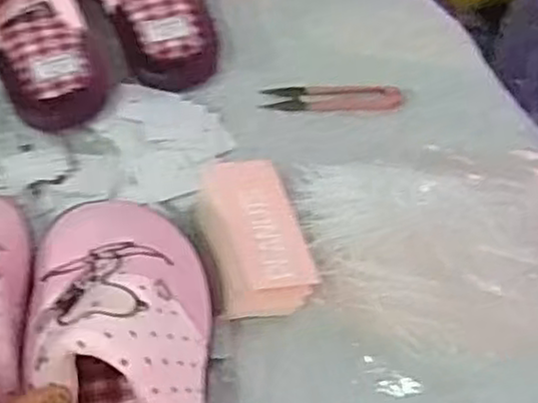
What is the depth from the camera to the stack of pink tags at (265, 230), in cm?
46.1
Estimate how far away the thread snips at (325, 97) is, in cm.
54.5
